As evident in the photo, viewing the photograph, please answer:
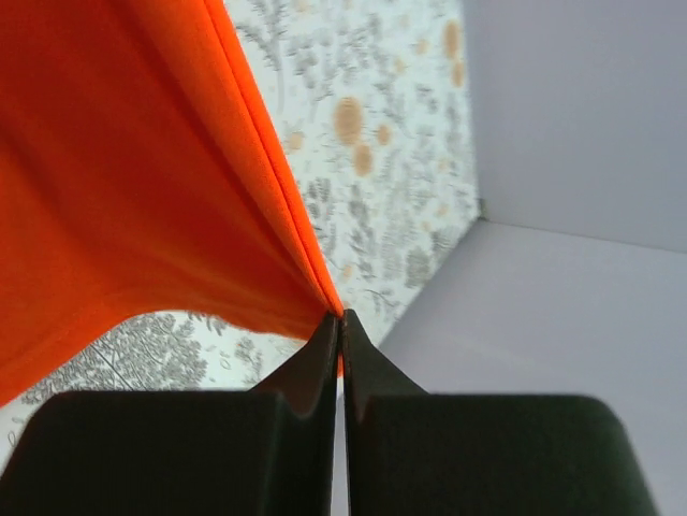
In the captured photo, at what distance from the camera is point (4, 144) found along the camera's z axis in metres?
0.16

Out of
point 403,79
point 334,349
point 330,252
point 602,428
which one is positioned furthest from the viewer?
point 403,79

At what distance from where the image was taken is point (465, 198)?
585 mm

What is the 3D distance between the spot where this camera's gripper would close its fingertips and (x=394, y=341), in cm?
38.2

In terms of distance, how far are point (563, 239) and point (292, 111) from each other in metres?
0.46

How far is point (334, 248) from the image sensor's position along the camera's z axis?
1.261 ft

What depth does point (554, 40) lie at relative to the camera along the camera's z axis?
469 millimetres

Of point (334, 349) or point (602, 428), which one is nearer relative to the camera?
point (602, 428)

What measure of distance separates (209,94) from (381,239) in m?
0.32

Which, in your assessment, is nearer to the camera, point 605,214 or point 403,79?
point 403,79

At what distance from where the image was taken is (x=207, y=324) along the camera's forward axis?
0.29 metres

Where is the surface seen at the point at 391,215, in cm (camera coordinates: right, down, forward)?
(5.0, -5.0, 44.8)

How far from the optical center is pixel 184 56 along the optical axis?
138 mm

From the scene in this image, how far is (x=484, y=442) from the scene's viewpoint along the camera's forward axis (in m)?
0.03

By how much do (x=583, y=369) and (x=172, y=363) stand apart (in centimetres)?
40.4

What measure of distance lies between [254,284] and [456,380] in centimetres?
36.6

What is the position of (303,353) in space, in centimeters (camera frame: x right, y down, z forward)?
(-1.0, 2.2, 10.1)

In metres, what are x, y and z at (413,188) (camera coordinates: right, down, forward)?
(0.078, -0.083, 0.473)

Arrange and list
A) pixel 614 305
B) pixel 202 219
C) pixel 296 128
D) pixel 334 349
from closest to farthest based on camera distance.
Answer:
pixel 334 349 < pixel 202 219 < pixel 296 128 < pixel 614 305

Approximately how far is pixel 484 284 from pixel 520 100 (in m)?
0.24

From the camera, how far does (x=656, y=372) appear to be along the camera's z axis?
41.9 centimetres

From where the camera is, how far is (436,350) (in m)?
0.51

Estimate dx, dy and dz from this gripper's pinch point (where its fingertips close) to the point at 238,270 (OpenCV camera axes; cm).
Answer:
(-3.8, -1.6, 1.1)

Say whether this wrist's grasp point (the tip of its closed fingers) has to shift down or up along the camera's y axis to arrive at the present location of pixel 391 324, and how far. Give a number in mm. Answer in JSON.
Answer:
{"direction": "down", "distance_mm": 53}

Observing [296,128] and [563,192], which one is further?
[563,192]

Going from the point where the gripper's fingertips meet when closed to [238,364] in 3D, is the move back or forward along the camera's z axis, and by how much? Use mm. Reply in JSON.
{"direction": "forward", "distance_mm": 173}

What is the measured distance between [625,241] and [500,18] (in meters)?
0.33
